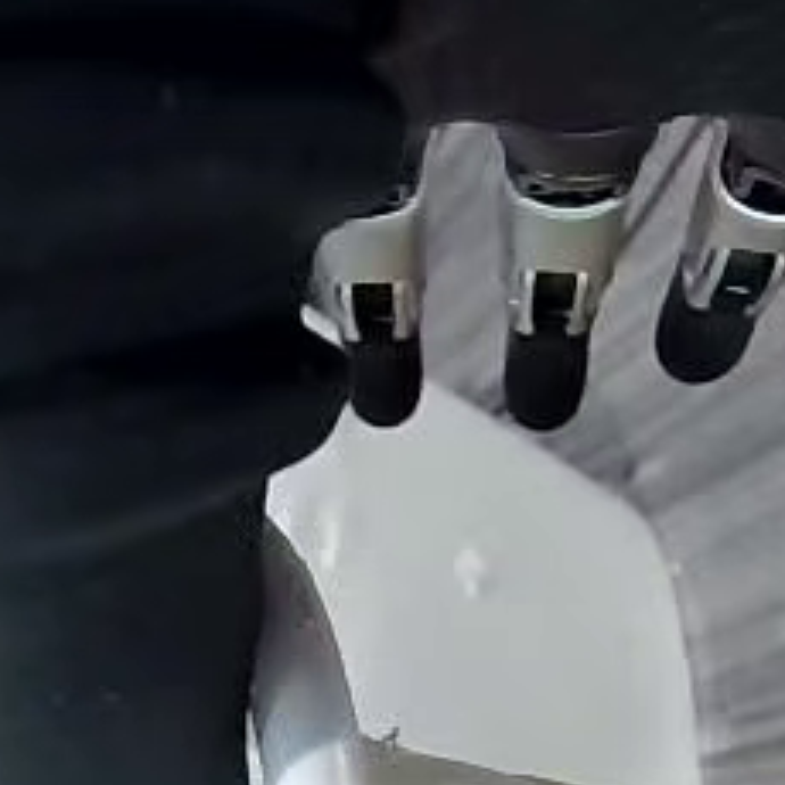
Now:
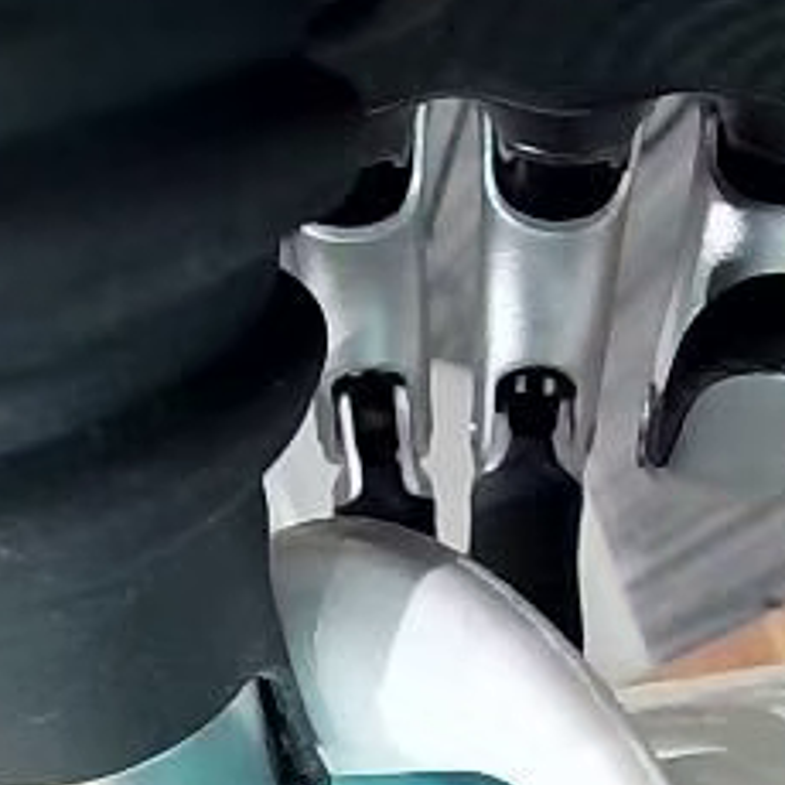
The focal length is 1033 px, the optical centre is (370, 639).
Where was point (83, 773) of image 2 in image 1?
on the gripper
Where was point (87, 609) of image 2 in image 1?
on the gripper
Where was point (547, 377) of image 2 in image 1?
moved
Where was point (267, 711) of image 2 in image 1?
on the gripper
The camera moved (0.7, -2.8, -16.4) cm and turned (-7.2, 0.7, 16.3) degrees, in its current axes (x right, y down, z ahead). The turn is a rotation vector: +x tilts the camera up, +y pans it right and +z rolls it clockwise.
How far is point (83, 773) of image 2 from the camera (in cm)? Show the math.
In image 1: it moves with the camera, so can't triangulate
Estimated depth ≈ 7.4 cm
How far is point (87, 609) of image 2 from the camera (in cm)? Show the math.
In image 1: it moves with the camera, so can't triangulate
Estimated depth ≈ 6.2 cm
